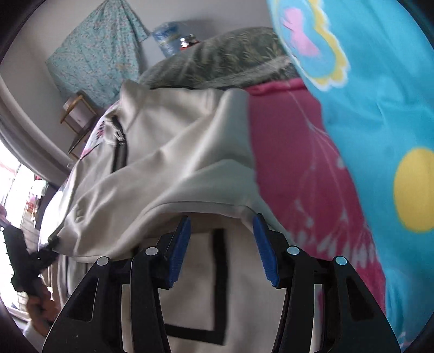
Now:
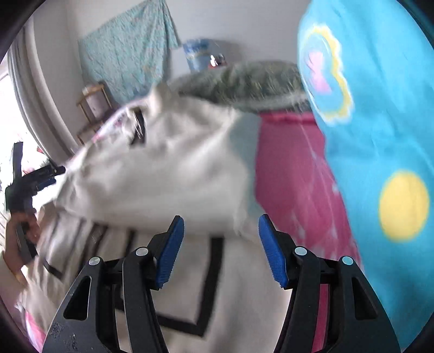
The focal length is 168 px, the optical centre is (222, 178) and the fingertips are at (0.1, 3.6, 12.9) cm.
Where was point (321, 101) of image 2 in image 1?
[309, 65]
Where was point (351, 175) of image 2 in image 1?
[358, 150]
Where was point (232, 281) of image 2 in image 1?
[241, 286]
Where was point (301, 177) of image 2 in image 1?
[301, 156]
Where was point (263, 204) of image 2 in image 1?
[264, 196]
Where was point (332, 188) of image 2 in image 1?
[337, 164]
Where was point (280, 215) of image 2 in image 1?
[283, 206]
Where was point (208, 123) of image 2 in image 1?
[188, 112]
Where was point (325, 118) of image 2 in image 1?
[317, 84]
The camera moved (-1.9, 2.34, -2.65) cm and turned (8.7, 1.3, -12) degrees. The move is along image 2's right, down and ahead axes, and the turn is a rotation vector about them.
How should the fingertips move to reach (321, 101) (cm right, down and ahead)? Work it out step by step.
Same point in image 1: (309, 65)
Lens distortion: too large to triangulate
Depth by eye ≈ 19.3 cm
Right of the camera ≈ 14.3 cm
Down from the camera ≈ -11.0 cm
From the fingertips = (right, down, depth) − fingertips = (14.3, -11.0, 19.3) − (0.1, 3.6, 12.9) = (14.2, -14.6, 6.4) cm
Would closing now pinch that exact spot? no
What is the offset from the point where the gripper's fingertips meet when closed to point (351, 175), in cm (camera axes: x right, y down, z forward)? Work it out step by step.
Same point in image 1: (358, 150)
Lens distortion: noticeable, but triangulation still works here
With the camera's turn undone = (358, 150) rotated by (-8.7, -1.3, 12) degrees = (352, 204)
Disparity in y = 204 − 175 = 29 px
Pixels from centre = 204 − 178 = 26 px
Depth = (focal length × move down − pixels from centre × move ahead) / disparity = (168 × 2.34 − 26 × (-2.65)) / 29 = (393.12 − (-68.9)) / 29 = 462.02 / 29 = 15.9 cm
Right of the camera ≈ 15.7 cm
Down from the camera ≈ -0.3 cm
From the fingertips = (right, down, depth) − fingertips = (15.7, -0.3, 15.9) − (0.1, 3.6, 12.9) = (15.6, -3.9, 3.0) cm
Would closing now pinch that exact spot? no
